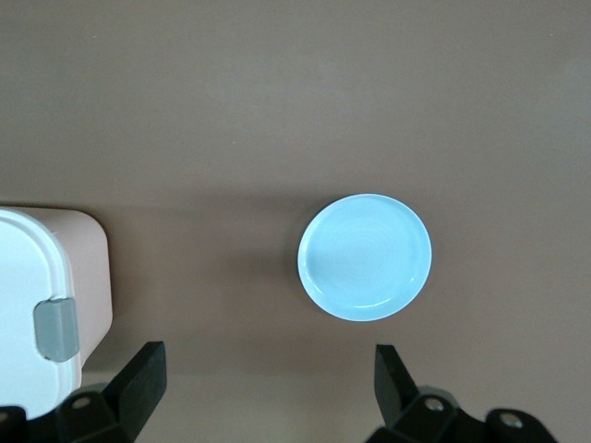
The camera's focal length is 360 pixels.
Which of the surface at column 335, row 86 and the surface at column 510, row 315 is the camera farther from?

The surface at column 510, row 315

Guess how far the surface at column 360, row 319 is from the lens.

Roughly 51.4 centimeters

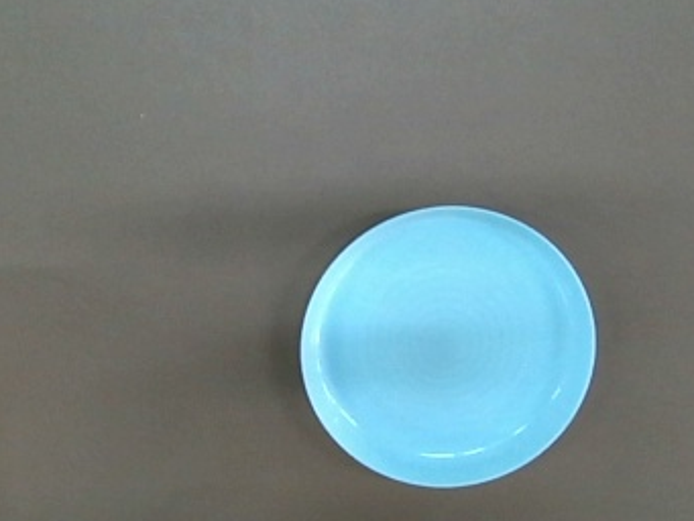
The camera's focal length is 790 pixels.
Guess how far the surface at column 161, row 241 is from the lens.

Roughly 49.6 centimeters

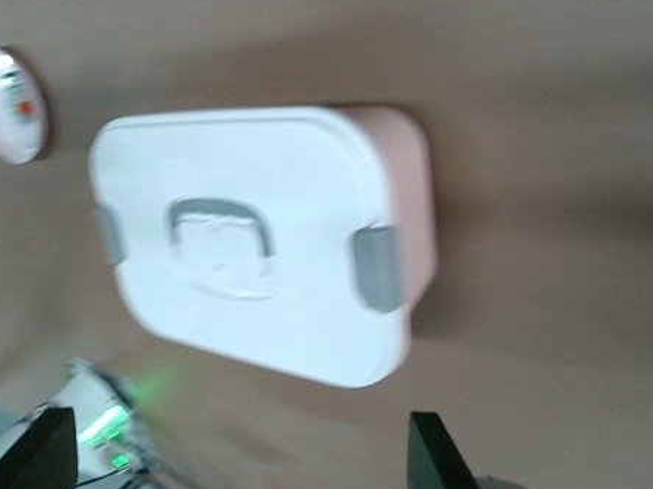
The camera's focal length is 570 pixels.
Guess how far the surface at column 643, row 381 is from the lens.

Roughly 51.7 centimeters

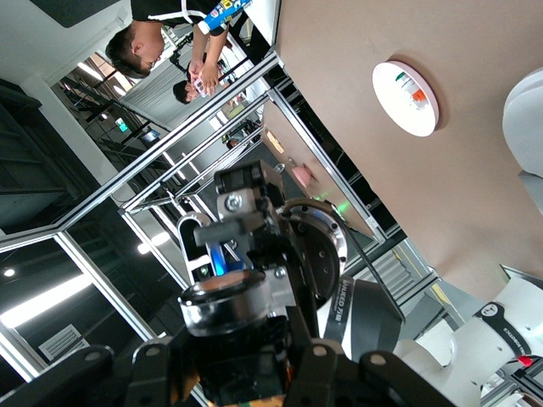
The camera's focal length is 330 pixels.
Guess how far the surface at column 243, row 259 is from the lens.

Roughly 20.0 centimeters

